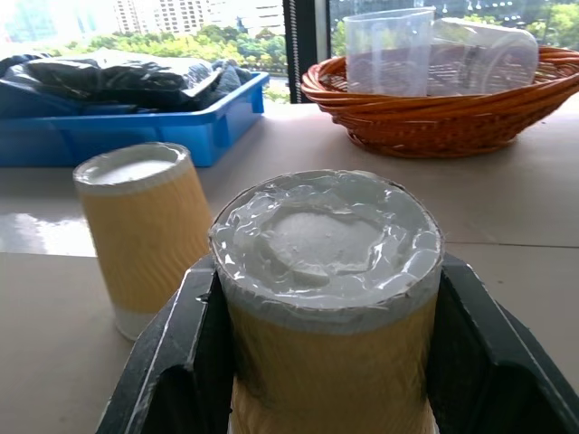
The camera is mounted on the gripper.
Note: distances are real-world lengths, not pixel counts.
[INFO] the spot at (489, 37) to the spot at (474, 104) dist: 13.0 centimetres
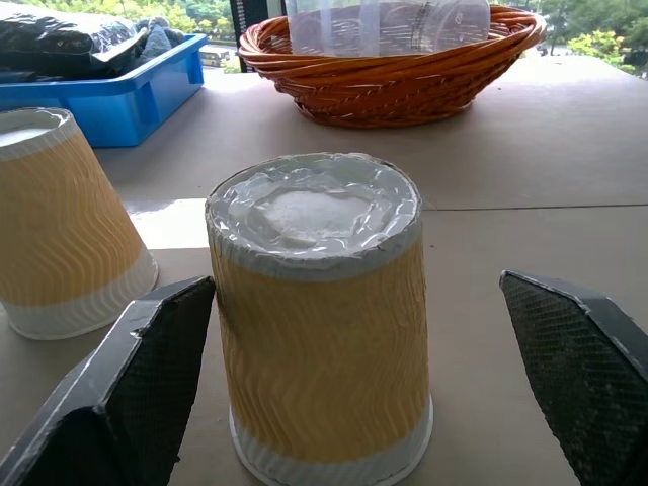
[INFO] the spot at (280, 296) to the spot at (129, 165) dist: 28.6 centimetres
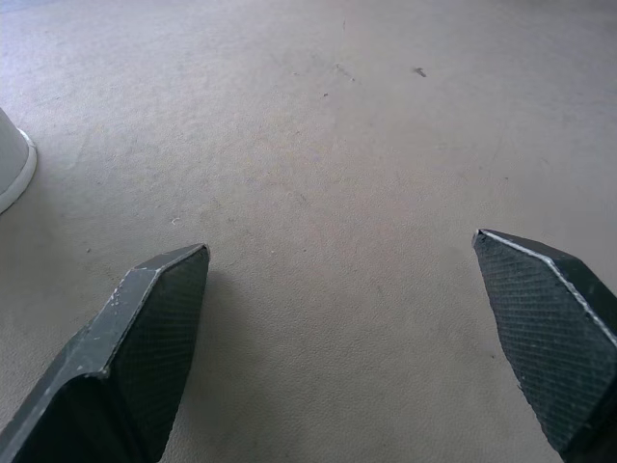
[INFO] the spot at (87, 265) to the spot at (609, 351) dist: 11.8 centimetres
